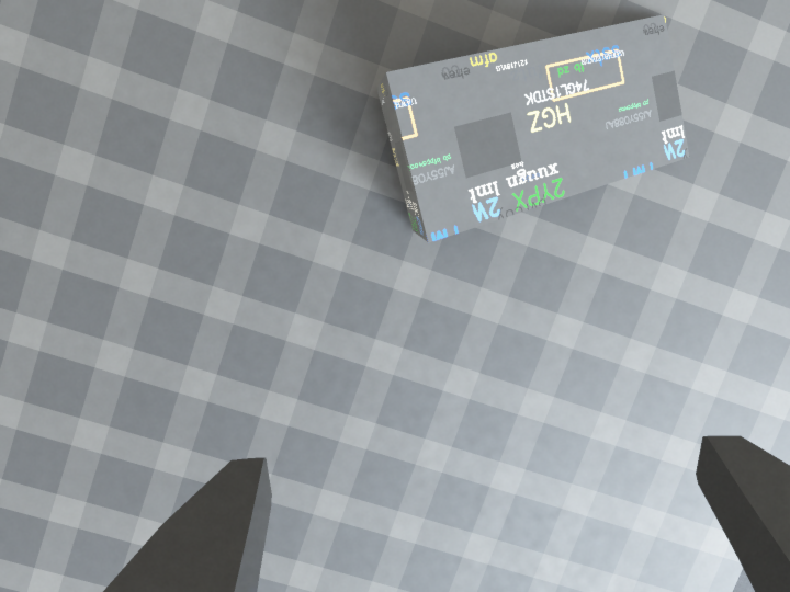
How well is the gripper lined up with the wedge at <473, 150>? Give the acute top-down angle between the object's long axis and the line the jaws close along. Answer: 12 deg
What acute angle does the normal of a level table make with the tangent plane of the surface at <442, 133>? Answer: 67 deg
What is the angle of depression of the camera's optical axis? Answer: 79 deg
